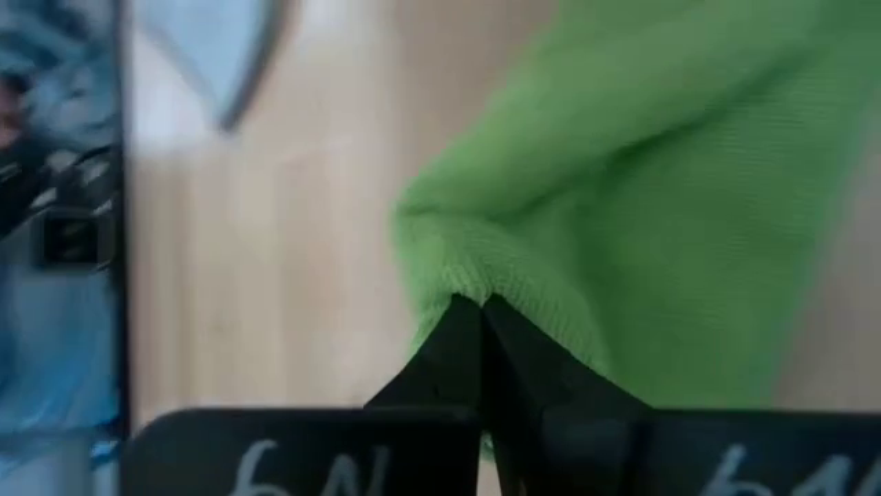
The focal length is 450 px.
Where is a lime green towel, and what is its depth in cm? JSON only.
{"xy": [625, 204], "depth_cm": 13.0}
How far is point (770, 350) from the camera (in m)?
0.11
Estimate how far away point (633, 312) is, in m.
0.13
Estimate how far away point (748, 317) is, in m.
0.12
